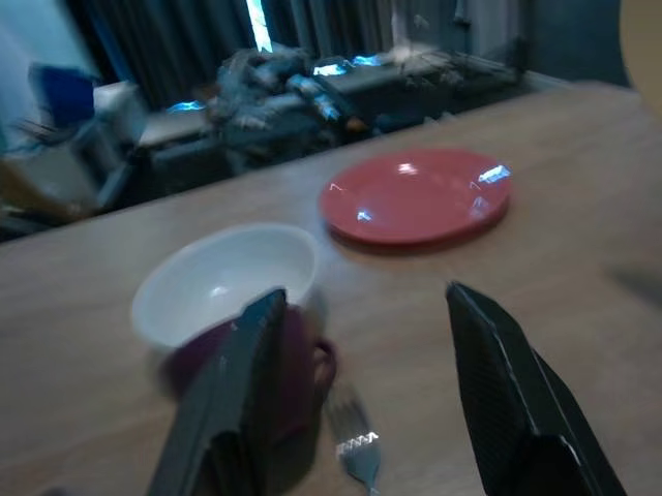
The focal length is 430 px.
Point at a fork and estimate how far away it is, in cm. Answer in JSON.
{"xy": [357, 448], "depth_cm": 26.1}
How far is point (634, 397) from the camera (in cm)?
25.2
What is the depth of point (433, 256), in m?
0.405
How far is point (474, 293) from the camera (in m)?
0.098
